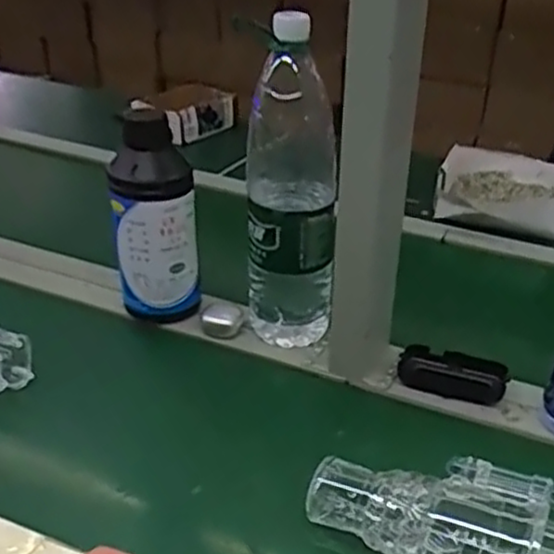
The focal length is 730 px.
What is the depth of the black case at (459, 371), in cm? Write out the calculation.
Endpoints: (398, 361), (505, 388)
Physical span ≈ 11.5 cm
Span in the image = sqrt((505 - 398)^2 + (388 - 361)^2) = 110 px
Distance from the camera = focal length * physical span / span in the image = 730 * 11.5 / 110 = 76.3 cm
